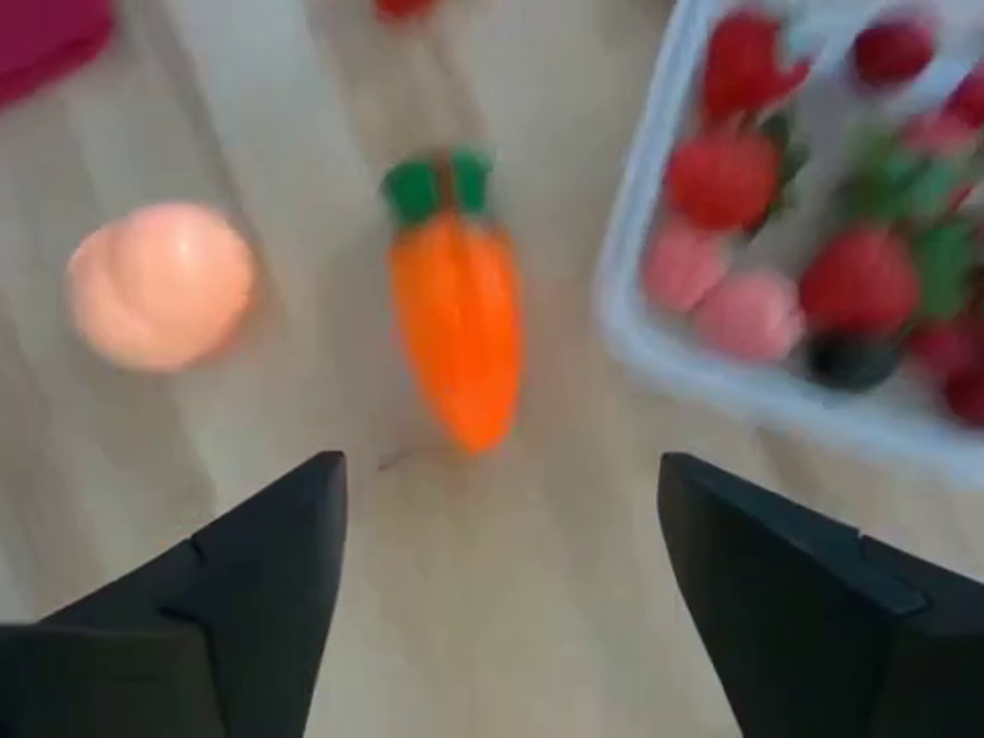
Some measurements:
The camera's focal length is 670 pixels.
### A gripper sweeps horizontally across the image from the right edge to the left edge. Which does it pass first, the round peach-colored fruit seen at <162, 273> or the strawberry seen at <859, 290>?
The strawberry

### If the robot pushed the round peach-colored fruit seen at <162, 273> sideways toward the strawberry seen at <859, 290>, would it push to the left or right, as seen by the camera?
Right

